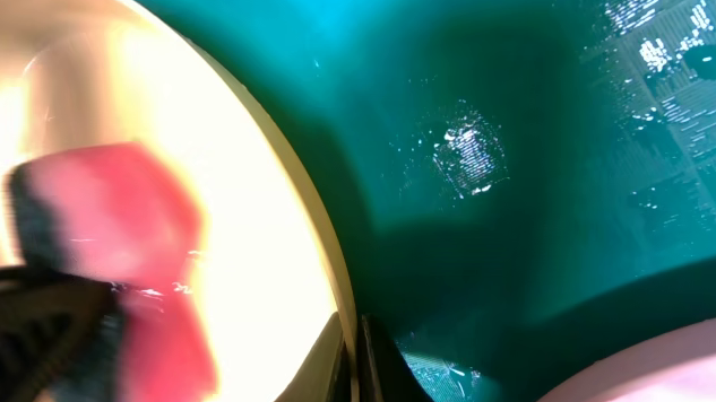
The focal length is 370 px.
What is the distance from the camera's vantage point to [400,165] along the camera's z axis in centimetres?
8.5

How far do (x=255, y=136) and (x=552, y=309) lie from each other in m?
0.08

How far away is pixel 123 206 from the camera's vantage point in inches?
4.13

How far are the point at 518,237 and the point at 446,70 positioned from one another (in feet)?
0.13

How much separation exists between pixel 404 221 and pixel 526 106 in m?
0.04

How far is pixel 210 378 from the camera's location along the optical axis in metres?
0.12

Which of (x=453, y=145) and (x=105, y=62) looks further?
(x=105, y=62)

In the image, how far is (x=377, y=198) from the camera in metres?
0.09

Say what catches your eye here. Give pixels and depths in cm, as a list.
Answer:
- wet tray floor [505,145]: 7.5 cm

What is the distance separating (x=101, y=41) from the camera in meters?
0.11

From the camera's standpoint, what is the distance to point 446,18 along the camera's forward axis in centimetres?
7.3

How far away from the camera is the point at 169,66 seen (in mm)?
102

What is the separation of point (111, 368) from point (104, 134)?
75mm

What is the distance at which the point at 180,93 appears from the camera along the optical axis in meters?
0.10

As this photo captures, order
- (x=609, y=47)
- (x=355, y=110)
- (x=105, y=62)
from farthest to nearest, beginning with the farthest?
(x=105, y=62), (x=355, y=110), (x=609, y=47)

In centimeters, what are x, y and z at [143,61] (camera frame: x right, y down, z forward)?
(-6.3, -4.1, 10.5)

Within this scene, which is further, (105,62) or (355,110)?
(105,62)

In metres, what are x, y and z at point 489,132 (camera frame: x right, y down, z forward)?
(0.027, -0.014, 0.076)
